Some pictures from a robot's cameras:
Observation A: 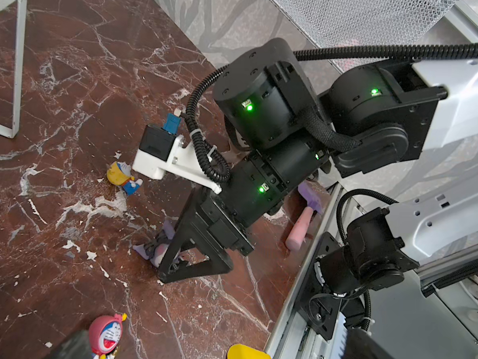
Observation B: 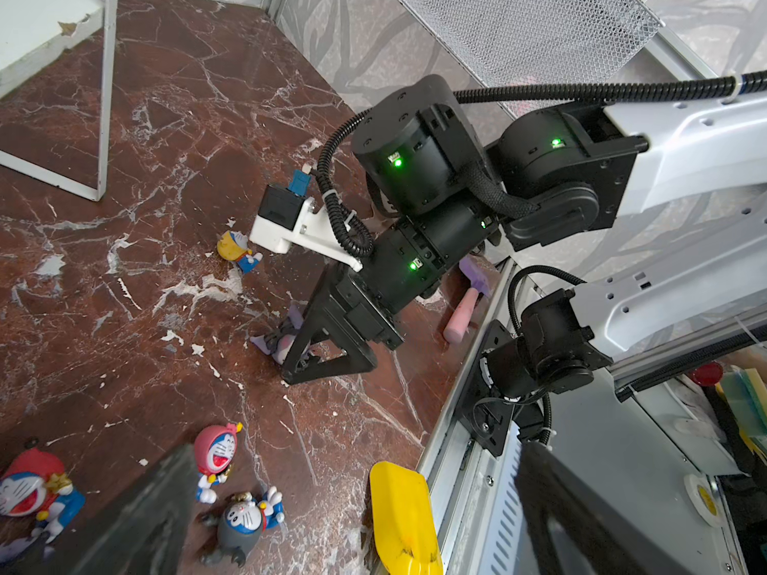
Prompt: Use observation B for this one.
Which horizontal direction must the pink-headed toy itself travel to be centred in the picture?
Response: Right.

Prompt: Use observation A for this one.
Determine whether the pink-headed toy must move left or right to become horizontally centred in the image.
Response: Right.

